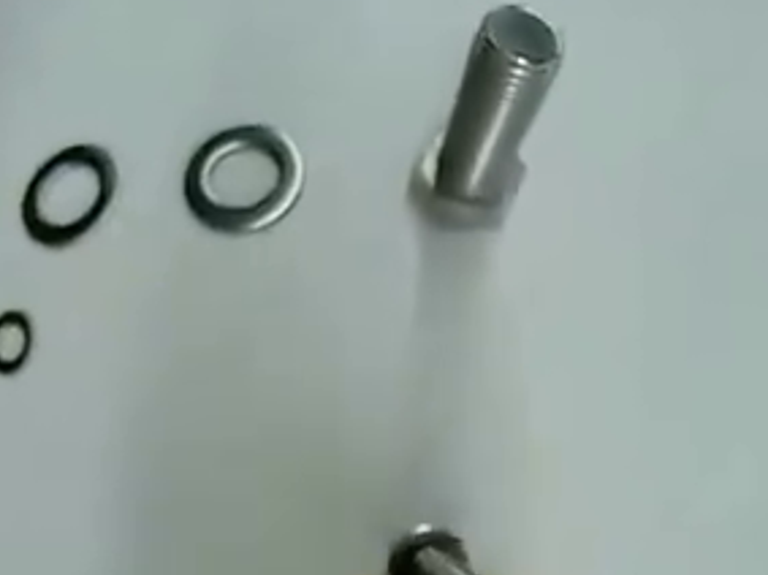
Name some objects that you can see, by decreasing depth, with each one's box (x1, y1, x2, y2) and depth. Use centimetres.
1. metal washer: [185, 125, 304, 233], 16.4 cm
2. black rubber ring: [22, 144, 117, 247], 15.0 cm
3. large silver bolt: [412, 5, 562, 228], 14.5 cm

